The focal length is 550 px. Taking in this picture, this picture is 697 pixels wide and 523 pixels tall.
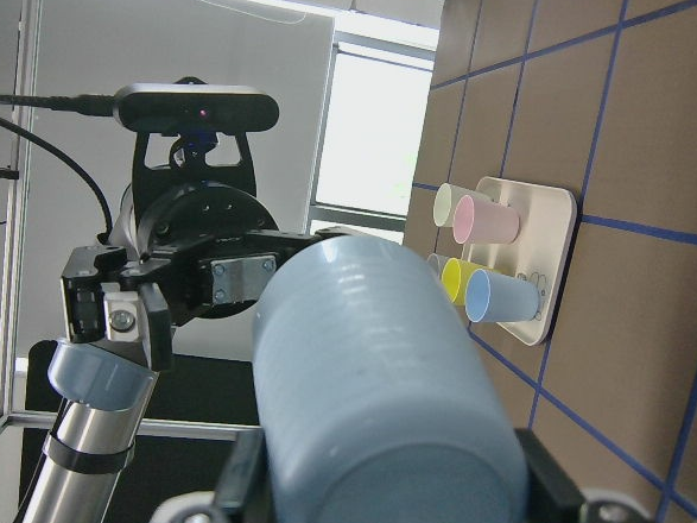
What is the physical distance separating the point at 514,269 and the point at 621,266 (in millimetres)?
233

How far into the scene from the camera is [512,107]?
3.054ft

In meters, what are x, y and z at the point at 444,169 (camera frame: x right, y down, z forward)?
(0.211, -0.202, 1.200)

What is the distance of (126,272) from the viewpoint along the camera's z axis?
21.6 cm

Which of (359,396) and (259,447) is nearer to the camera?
(359,396)

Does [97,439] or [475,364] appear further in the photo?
[97,439]

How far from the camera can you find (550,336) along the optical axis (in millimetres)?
744

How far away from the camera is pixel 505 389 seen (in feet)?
2.770

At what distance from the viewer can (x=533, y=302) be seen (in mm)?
774

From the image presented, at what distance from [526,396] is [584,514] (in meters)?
0.717

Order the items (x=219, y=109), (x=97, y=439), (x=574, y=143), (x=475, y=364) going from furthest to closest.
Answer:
(x=574, y=143), (x=97, y=439), (x=219, y=109), (x=475, y=364)

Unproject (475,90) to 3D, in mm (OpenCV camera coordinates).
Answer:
(253, -340, 1090)

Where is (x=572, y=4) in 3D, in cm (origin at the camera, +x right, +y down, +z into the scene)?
(32.3, -37.1, 78.3)

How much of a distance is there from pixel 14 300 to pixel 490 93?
46.45 inches

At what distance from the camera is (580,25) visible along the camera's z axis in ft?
2.493

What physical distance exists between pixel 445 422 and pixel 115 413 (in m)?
0.382

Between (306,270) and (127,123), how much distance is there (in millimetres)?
171

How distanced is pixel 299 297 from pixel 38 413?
159.6 centimetres

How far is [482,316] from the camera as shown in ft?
2.479

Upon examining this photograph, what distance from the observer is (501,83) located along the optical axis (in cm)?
97.8

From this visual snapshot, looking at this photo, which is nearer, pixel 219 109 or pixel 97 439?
pixel 219 109

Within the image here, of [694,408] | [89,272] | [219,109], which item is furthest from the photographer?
[694,408]

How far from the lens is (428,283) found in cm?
15.4
